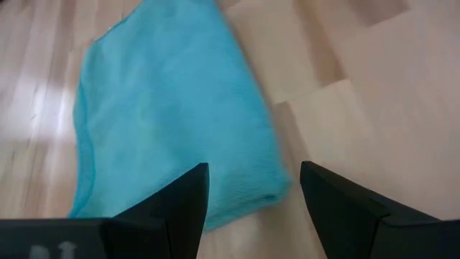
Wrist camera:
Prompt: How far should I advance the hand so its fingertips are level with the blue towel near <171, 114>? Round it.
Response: 7 cm.

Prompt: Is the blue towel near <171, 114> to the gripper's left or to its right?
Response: Left.

